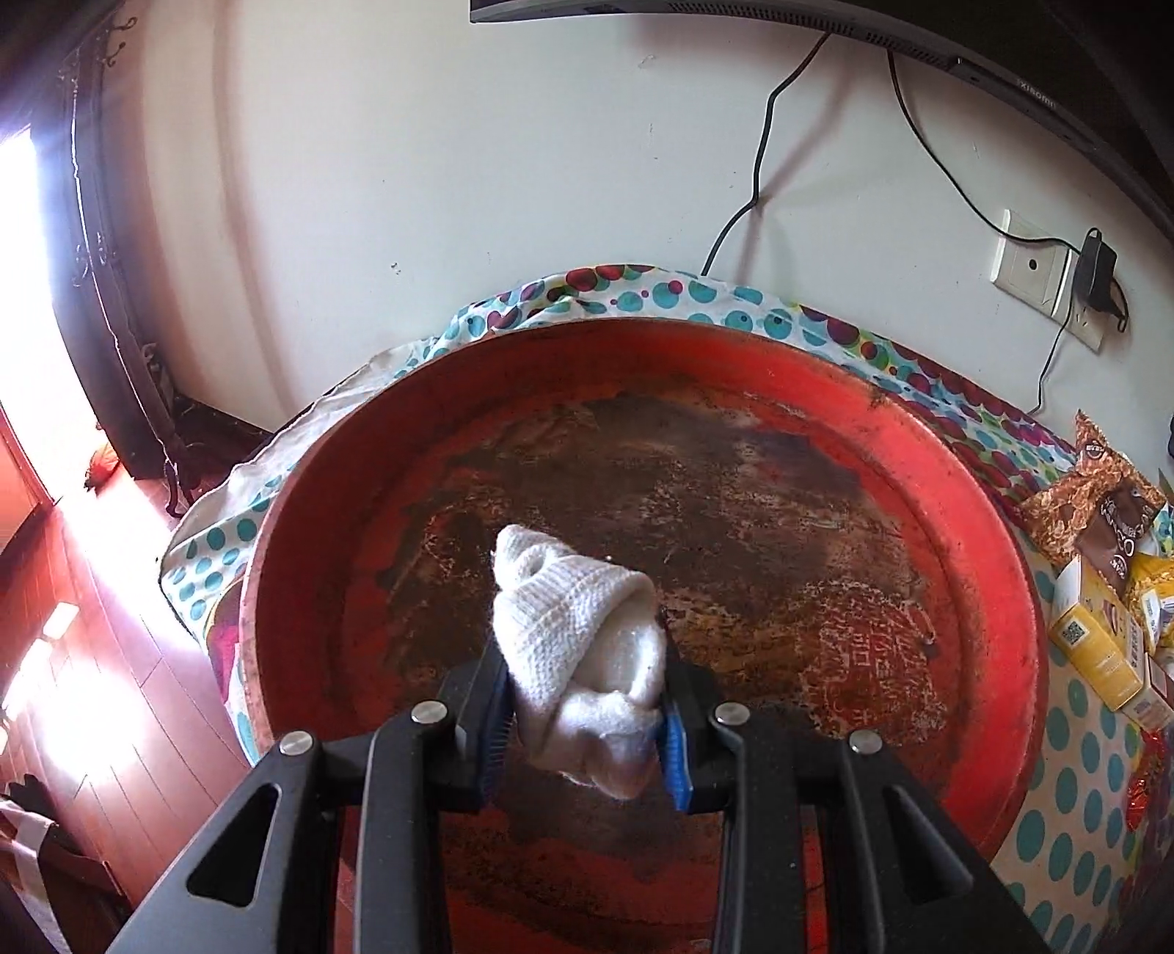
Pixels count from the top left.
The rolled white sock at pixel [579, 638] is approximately 3 cm in width.
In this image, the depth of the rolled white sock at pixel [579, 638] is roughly 9 cm.
